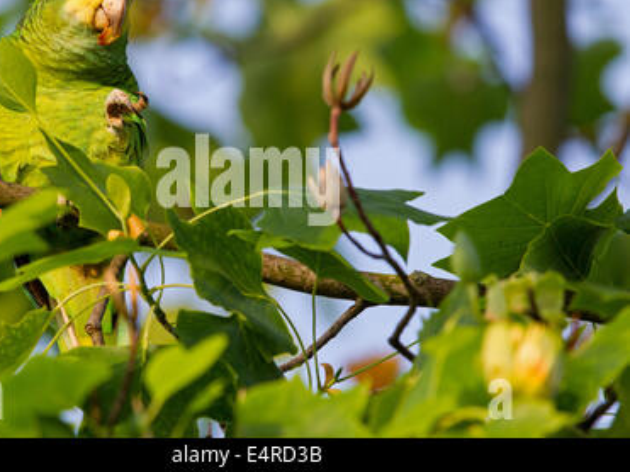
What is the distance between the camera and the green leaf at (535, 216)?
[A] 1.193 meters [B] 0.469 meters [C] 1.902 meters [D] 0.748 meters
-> A
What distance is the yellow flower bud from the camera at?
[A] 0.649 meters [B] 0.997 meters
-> B
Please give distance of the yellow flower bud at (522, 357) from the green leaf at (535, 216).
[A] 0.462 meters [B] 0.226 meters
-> B
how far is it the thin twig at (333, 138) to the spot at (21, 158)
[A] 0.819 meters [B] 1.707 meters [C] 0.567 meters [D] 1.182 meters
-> A
